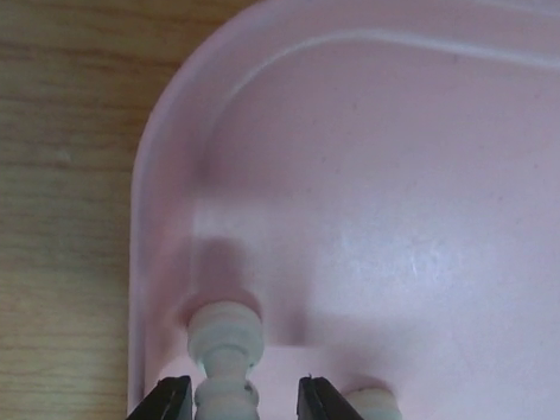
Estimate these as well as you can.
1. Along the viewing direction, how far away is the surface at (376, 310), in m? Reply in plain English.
Along the camera's viewing axis, the surface at (376, 310) is 0.100 meters out.
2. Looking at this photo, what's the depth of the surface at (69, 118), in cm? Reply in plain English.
Measured from the camera, the surface at (69, 118) is 7.3 centimeters away.
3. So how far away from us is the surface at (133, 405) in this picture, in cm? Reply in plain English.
Looking through the camera, the surface at (133, 405) is about 9.1 centimeters away.
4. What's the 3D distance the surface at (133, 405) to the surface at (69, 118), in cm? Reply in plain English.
The real-world distance between the surface at (133, 405) and the surface at (69, 118) is approximately 5.8 centimeters.
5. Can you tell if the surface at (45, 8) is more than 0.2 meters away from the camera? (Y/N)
N
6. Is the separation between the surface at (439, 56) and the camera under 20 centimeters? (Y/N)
Y
